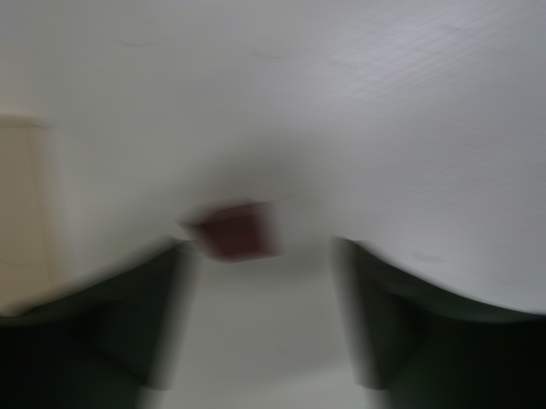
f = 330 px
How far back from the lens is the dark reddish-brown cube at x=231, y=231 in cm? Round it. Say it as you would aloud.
Fifteen centimetres

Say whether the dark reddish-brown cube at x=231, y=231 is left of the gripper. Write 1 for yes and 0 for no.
1

